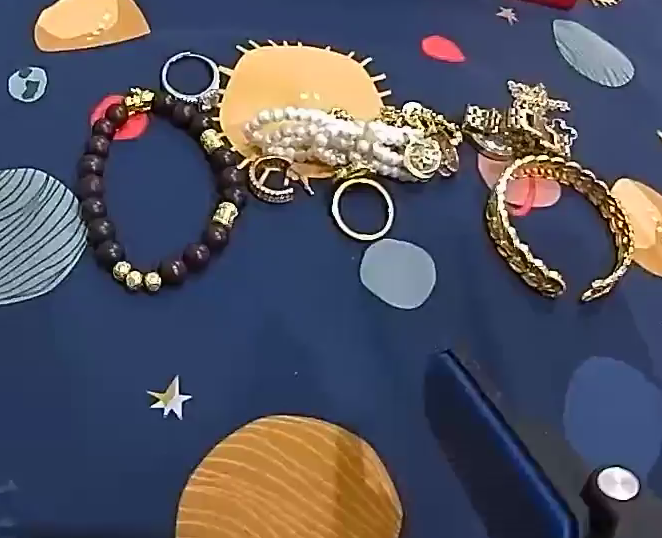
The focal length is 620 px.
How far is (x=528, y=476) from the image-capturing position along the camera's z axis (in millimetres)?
85

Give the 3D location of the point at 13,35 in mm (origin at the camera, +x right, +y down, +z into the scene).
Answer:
(-120, -89, 201)

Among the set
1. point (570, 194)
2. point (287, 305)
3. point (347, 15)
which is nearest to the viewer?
point (287, 305)

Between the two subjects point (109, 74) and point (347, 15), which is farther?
point (347, 15)

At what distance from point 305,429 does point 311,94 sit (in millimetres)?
120

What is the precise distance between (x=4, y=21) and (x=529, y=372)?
0.23 metres

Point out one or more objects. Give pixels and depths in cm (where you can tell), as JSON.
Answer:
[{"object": "pearl bracelet", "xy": [318, 136]}, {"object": "dark bead bracelet", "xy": [88, 209]}, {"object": "gold ring", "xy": [363, 209]}, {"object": "silver ring", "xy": [193, 76]}, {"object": "gold cuff bangle", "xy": [558, 229]}, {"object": "navy planet-print bedsheet", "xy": [268, 359], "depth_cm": 16.0}]

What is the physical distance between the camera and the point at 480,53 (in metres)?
0.25

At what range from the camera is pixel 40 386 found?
0.14 m

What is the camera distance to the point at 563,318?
18.9cm

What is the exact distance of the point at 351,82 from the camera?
0.733 feet

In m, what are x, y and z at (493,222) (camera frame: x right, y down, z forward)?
(0.054, -0.014, 0.200)

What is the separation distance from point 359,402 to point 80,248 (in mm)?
88

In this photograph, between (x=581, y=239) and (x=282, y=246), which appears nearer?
(x=282, y=246)

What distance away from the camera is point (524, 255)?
0.19 m

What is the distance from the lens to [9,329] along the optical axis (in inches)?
5.67

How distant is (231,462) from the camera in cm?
14.3
